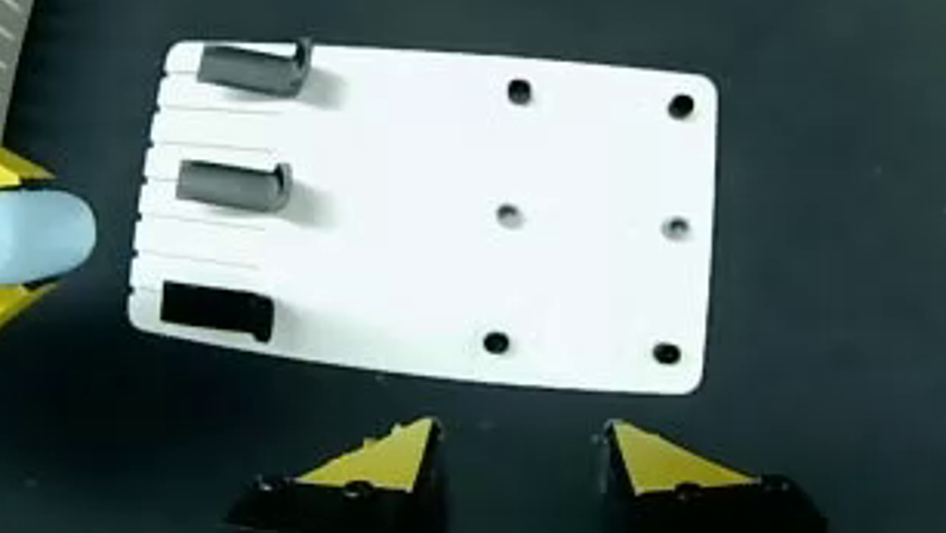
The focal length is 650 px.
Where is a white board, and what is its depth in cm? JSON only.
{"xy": [454, 217], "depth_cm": 30.9}
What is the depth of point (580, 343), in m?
0.300
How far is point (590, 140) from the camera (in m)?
0.316
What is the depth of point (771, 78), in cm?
33.0
